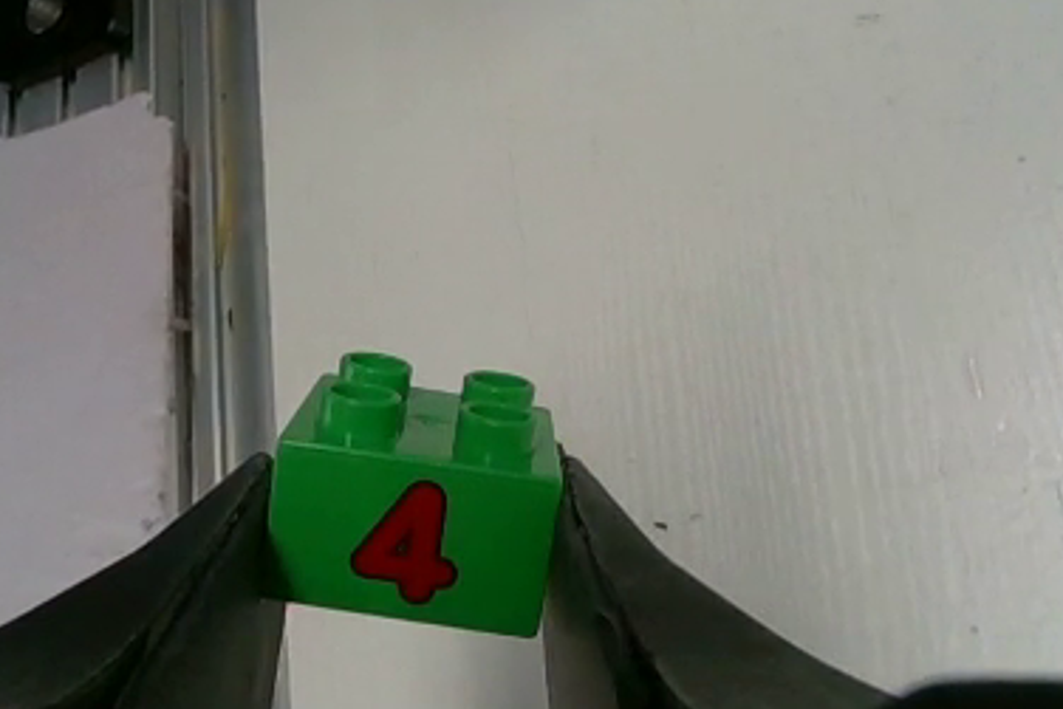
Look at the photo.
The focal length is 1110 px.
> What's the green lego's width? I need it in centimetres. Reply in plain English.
Roughly 3.1 cm.
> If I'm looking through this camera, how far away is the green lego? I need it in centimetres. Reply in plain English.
Its depth is about 12.2 cm.
